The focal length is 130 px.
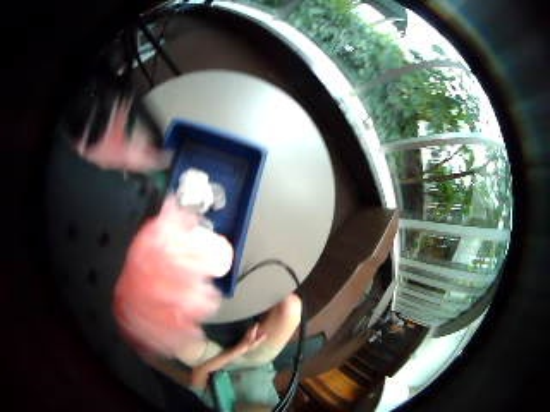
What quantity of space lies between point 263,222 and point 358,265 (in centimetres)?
82.0

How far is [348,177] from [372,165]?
0.317 metres

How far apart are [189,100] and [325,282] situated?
1.223m

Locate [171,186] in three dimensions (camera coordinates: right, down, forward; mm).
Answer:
(-299, -34, 291)

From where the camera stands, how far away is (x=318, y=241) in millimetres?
510

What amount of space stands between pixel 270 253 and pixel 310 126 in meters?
0.509

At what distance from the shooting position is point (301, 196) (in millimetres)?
468

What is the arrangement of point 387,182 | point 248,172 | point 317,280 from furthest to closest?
point 387,182
point 317,280
point 248,172

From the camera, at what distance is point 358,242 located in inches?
36.98

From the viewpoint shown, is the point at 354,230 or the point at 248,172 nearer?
the point at 248,172

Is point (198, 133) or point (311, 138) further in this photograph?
point (311, 138)

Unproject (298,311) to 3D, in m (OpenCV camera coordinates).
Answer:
(0.078, 0.464, 0.418)

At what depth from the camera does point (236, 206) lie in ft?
1.186

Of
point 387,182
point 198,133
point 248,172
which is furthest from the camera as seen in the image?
point 387,182

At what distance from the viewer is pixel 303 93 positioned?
1.001m

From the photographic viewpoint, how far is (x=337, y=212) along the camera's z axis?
1.210 meters

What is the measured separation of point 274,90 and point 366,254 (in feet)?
3.734

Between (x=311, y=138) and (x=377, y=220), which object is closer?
(x=311, y=138)

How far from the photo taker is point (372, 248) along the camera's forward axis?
0.812 metres

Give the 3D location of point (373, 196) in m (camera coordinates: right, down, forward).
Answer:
(1.003, -0.022, 1.182)

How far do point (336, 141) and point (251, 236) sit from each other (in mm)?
1210

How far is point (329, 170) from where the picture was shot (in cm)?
51.9

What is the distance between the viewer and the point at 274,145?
0.416 meters
